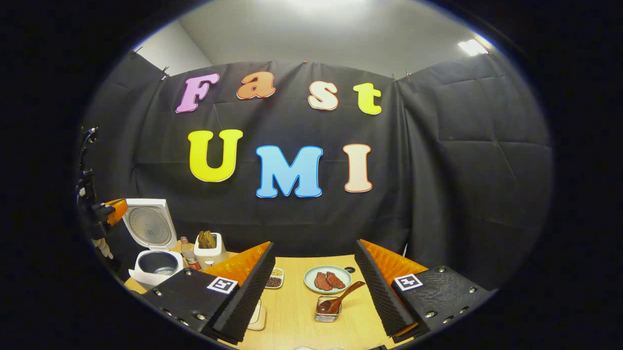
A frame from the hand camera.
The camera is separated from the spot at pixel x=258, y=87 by 744 mm.
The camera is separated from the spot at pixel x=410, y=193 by 822 mm.
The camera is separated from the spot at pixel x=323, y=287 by 475 mm.
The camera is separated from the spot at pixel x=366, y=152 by 854 mm.
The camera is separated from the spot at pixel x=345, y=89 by 861 mm.
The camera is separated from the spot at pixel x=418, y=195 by 757 mm.
